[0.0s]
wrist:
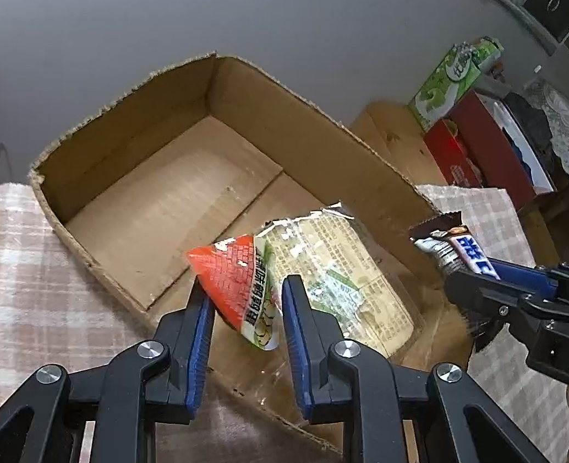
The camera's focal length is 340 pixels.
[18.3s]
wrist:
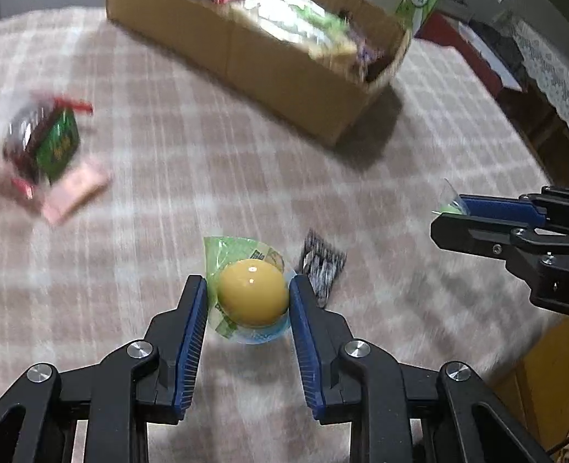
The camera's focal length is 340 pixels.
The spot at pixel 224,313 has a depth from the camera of 12.0 centimeters.
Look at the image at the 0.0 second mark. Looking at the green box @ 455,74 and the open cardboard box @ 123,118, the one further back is the green box.
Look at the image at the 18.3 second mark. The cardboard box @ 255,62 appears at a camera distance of 21.6 centimeters.
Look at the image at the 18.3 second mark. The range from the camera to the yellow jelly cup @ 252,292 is 11.5 centimeters.
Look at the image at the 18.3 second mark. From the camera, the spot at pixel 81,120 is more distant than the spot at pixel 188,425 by 5.3 centimeters.
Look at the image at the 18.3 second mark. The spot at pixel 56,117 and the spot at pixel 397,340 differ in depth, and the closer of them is the spot at pixel 56,117.
